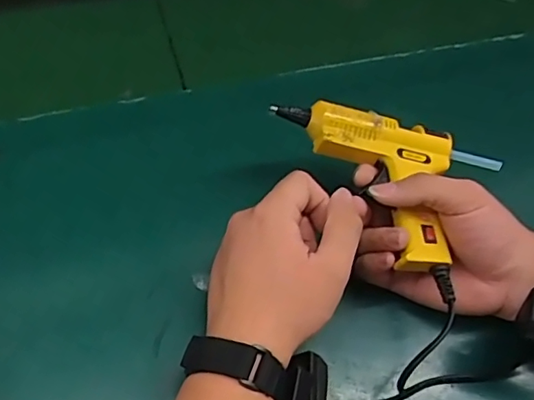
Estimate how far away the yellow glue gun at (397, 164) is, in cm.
40.5
